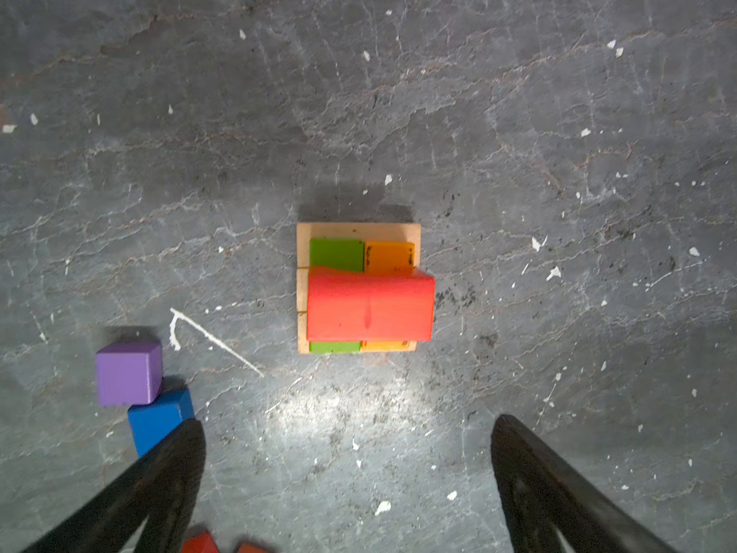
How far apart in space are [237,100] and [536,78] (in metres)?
0.19

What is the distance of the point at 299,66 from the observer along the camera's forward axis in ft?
0.58

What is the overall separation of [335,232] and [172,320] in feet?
0.37

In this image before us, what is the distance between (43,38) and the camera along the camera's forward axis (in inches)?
5.96

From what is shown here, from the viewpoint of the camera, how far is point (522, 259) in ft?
0.72

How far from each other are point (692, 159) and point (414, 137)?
0.666 feet

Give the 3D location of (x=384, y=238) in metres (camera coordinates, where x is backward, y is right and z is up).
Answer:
(-0.184, 0.009, 0.022)

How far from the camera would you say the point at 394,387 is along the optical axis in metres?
0.22

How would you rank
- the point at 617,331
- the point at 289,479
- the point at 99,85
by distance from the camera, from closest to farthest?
1. the point at 99,85
2. the point at 289,479
3. the point at 617,331

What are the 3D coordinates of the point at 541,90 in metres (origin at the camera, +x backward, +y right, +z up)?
(-0.204, 0.112, 0.113)

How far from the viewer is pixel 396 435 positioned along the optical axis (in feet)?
0.74

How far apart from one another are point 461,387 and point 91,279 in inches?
9.73

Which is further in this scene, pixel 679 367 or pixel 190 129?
pixel 679 367

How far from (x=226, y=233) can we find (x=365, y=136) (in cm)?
10.2

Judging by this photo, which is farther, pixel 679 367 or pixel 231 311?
pixel 679 367

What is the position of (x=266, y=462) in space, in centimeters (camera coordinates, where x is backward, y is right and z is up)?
(-21.2, -7.1, -11.8)

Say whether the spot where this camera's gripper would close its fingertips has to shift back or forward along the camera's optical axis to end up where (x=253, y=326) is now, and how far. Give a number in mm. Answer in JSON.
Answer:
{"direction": "forward", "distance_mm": 100}

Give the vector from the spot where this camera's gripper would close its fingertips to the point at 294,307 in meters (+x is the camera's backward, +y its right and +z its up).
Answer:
(-0.102, -0.042, 0.028)

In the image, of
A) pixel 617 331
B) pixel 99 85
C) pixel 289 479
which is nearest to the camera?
pixel 99 85

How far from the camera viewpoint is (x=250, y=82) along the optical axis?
17.3cm

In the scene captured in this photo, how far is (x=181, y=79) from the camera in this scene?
166mm

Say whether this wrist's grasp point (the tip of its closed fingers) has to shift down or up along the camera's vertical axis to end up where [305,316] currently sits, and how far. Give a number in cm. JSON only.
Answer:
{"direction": "up", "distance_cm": 2.5}

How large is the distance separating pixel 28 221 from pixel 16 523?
0.18 metres

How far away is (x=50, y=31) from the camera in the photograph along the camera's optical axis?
151mm

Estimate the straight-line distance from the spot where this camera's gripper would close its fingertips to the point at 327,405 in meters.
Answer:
0.12

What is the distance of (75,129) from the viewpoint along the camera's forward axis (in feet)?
0.53
